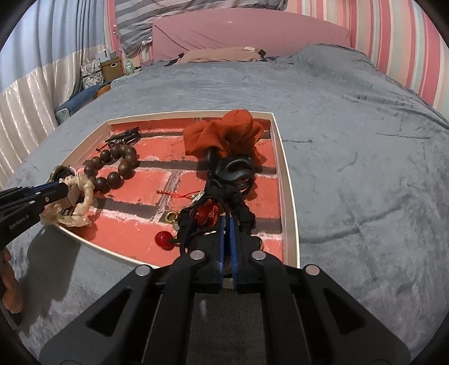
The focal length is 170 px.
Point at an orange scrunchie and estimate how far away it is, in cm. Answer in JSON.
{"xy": [236, 133], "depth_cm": 15.4}
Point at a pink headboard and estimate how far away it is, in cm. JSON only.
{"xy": [245, 29], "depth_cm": 112.0}
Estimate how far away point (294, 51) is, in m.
1.155
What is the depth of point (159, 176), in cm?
20.2
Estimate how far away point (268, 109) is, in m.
0.347
